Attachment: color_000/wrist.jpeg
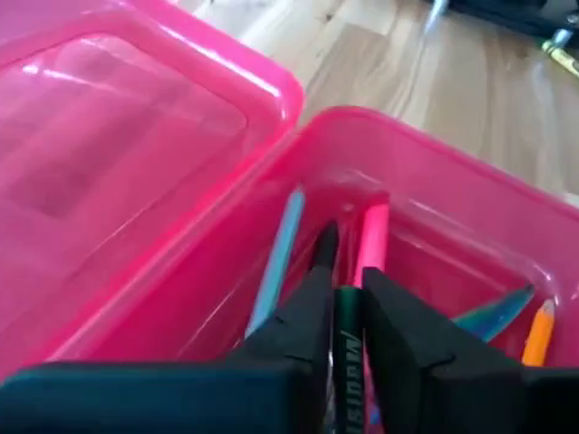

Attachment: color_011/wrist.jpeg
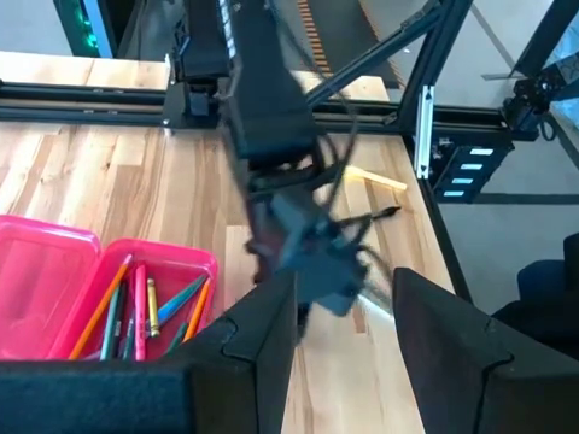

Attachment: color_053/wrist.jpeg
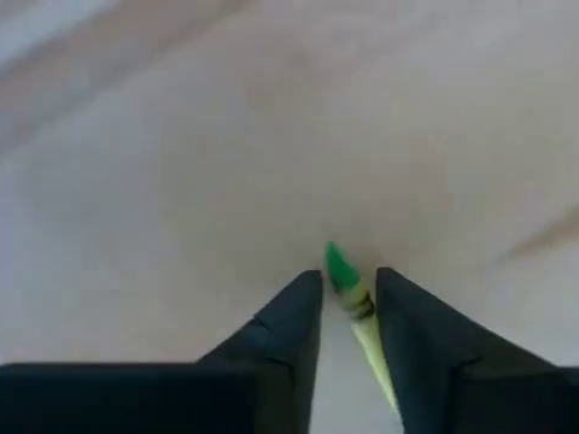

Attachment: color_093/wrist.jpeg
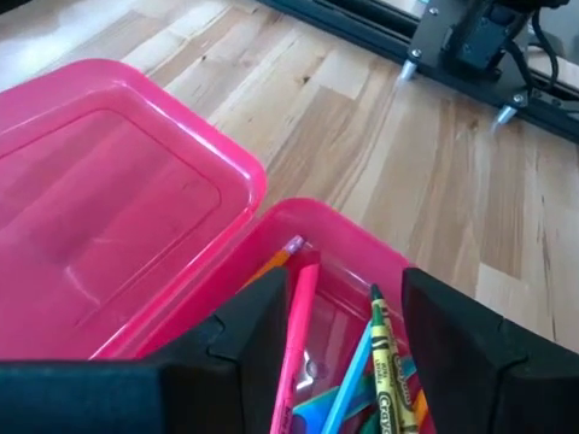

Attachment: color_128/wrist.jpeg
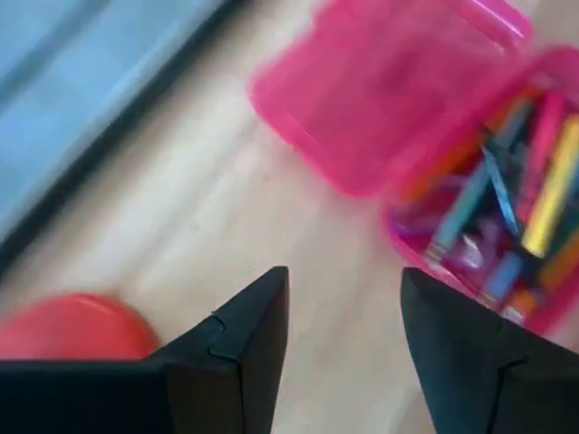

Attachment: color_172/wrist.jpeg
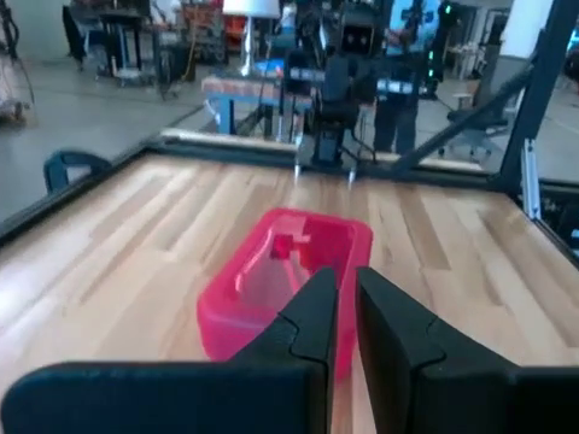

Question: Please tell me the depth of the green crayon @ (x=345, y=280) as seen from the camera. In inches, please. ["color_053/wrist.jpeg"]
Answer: 3.9 inches

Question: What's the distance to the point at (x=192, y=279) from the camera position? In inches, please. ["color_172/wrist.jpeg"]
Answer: 17.6 inches

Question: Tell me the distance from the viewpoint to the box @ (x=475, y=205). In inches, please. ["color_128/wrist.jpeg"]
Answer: 11.3 inches

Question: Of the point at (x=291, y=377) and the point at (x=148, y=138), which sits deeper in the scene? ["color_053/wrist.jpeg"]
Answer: The point at (x=148, y=138)

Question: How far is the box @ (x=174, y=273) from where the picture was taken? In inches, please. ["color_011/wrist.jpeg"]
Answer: 20.1 inches

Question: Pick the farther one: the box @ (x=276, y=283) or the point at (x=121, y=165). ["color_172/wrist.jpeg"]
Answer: The point at (x=121, y=165)

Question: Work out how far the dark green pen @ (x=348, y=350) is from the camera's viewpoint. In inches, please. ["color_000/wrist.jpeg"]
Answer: 3.5 inches

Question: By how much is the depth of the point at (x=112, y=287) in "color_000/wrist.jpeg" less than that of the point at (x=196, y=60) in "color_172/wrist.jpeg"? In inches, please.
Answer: 177.7 inches

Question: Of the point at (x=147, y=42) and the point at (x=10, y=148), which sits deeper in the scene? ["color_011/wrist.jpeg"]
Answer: The point at (x=147, y=42)

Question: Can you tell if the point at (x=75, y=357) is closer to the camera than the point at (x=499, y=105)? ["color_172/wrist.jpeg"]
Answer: Yes

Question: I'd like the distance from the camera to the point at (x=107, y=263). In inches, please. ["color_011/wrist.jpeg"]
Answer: 19.3 inches

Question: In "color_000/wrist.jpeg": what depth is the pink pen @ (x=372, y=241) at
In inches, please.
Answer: 6.0 inches

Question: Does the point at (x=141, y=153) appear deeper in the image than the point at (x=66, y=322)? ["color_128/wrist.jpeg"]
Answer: Yes

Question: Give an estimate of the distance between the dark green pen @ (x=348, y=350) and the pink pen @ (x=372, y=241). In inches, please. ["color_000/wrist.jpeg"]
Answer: 2.8 inches

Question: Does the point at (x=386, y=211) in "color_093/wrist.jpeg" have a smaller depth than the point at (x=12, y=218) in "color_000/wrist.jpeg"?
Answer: No

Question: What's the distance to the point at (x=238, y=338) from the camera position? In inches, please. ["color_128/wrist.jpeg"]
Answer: 2.6 inches

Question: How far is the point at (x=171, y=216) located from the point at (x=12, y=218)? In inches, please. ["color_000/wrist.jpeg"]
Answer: 2.4 inches

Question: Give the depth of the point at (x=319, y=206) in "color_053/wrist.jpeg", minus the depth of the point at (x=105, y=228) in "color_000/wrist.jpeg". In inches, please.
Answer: -2.8 inches

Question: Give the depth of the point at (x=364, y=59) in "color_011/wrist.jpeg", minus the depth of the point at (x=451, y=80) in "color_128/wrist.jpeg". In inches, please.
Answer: 10.6 inches

